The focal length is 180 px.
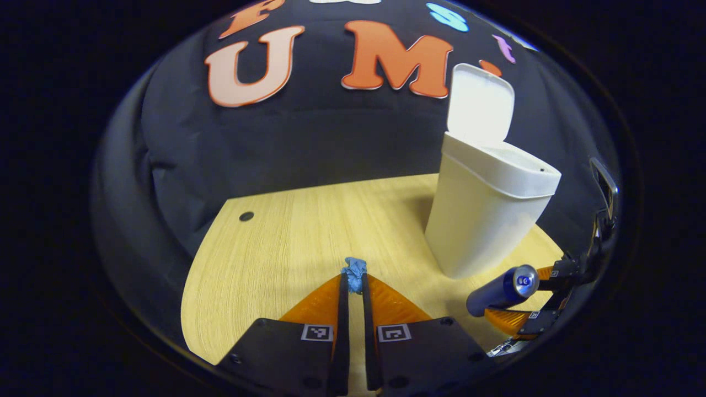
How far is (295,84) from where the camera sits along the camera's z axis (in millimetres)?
281

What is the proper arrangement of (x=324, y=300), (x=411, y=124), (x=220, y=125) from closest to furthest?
(x=324, y=300), (x=220, y=125), (x=411, y=124)

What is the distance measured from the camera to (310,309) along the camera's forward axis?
8.0 cm

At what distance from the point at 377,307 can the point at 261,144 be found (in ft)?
1.367

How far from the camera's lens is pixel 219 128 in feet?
0.951

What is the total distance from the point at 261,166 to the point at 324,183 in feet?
0.573

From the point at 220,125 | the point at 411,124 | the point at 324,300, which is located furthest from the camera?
the point at 411,124

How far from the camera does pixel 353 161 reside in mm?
444

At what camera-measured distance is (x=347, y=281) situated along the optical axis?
0.390 ft

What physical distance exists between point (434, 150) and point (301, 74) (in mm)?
426

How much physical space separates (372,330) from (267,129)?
1.393ft

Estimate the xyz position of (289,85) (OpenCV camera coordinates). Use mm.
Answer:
(-134, -284, 279)

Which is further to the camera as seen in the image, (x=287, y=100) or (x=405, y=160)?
(x=405, y=160)

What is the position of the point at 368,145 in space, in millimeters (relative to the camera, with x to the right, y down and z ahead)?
(39, -164, 422)

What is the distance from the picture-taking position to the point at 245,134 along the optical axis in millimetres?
323

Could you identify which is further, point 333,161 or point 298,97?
point 333,161

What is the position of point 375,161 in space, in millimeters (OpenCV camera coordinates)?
(61, -127, 459)

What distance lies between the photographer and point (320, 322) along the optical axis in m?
0.069

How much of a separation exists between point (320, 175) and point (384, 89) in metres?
0.295

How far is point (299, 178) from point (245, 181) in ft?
0.489

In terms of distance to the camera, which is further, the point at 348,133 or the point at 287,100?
the point at 348,133

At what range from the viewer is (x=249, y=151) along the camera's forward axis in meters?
0.355

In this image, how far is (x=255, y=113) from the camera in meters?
0.300
